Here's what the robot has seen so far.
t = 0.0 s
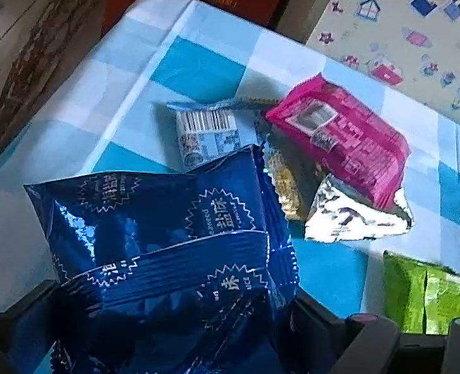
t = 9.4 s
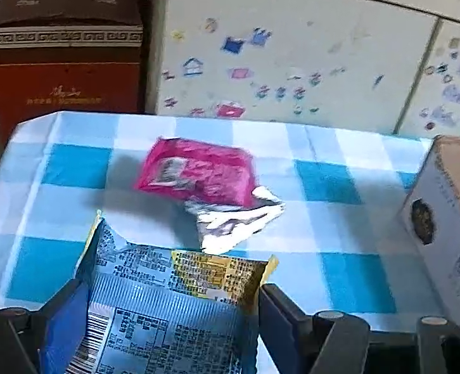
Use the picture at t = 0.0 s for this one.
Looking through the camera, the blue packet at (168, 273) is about 11.3 cm away.
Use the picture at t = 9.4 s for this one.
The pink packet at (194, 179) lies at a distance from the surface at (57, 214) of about 10.7 cm.
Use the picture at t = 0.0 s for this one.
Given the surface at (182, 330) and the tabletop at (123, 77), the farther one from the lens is the tabletop at (123, 77).
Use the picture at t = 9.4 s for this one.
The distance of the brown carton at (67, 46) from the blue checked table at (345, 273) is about 44.3 cm.
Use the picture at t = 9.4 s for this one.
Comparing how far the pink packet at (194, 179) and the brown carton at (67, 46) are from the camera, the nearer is the pink packet.
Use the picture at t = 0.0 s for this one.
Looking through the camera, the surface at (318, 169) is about 26.3 cm away.
